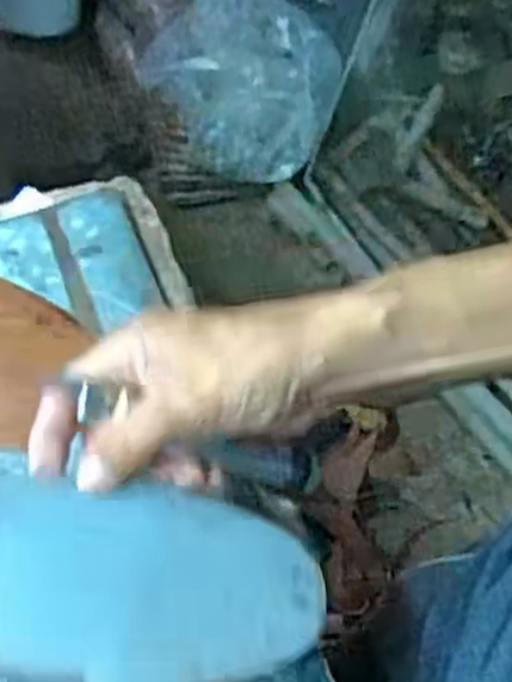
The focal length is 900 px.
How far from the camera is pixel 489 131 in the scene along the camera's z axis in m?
1.82

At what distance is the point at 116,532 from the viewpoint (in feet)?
1.26

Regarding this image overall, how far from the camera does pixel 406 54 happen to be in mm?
1823

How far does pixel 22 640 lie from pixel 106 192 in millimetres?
320

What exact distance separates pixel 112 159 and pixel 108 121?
69 mm

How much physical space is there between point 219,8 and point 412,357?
5.092 feet

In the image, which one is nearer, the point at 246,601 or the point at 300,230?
the point at 246,601

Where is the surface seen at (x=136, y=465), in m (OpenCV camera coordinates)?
(-0.052, 0.054, 0.382)

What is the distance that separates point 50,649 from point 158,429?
103 mm

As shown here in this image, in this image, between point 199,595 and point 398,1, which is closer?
point 199,595

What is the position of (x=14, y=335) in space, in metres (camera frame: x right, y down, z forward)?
(-0.139, -0.003, 0.514)

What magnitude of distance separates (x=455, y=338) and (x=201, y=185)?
146.1 centimetres

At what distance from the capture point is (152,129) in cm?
175.6

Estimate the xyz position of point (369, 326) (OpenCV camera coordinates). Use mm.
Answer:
(46, -5, 380)

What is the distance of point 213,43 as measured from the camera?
1786 millimetres

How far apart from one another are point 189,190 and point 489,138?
1.905 ft

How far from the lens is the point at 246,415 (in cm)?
37.7

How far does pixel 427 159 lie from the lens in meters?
1.88

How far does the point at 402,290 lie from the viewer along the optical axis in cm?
39.0

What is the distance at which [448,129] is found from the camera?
6.066ft
